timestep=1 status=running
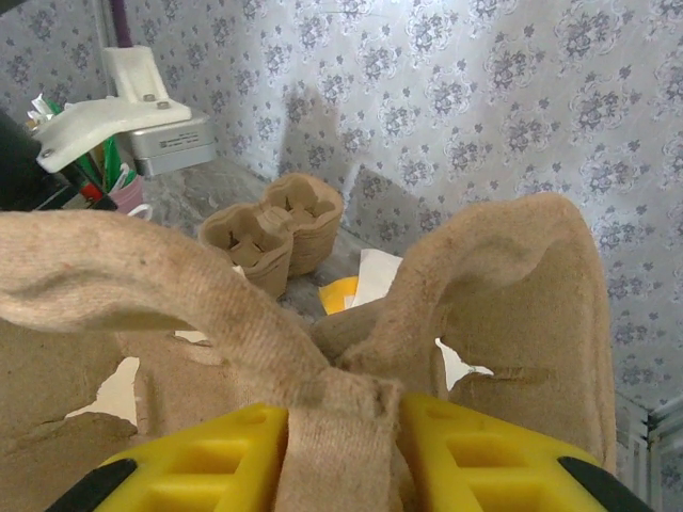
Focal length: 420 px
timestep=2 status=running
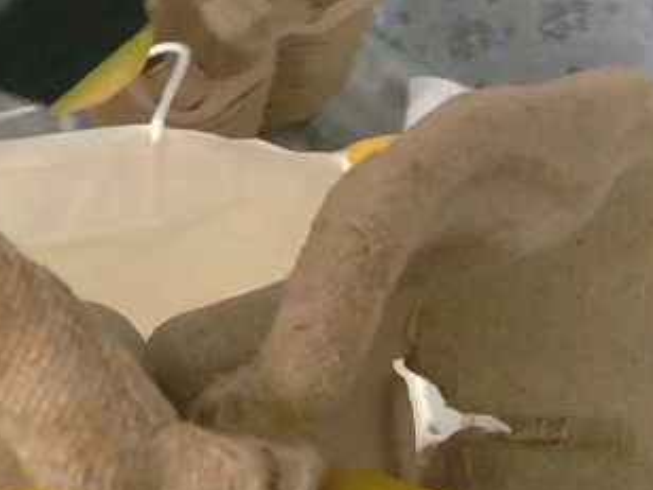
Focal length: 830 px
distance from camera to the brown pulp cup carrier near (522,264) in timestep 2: 12.1 centimetres
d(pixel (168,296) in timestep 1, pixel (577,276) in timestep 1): 9.7 centimetres
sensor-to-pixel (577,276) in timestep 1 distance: 10.6 centimetres
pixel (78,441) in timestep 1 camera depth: 10.4 centimetres
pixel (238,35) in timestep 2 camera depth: 52.8 centimetres
